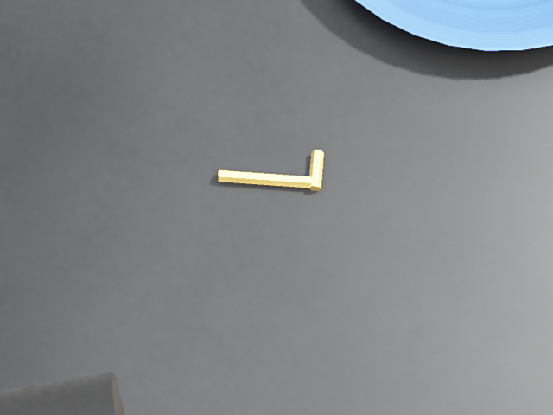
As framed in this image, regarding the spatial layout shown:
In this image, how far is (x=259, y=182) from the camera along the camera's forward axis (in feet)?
2.717

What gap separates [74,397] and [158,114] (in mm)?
426

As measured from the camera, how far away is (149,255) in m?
0.816

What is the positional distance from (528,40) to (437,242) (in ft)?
0.387

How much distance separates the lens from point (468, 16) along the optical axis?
858mm

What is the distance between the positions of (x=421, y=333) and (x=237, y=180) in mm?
121

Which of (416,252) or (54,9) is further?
(54,9)

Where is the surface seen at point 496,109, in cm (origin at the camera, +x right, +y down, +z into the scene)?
(11.4, -5.1, 84.9)

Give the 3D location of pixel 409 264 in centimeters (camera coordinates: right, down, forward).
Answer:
(6.6, 2.8, 81.3)

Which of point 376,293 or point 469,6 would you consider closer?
point 376,293

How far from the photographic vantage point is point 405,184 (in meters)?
0.831

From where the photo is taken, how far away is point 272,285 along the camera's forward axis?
80.9 centimetres

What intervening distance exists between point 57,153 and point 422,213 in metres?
0.189

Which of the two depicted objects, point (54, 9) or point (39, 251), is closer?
point (39, 251)

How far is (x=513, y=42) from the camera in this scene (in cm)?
84.4

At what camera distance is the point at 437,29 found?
849 millimetres

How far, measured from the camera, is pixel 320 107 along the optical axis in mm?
850
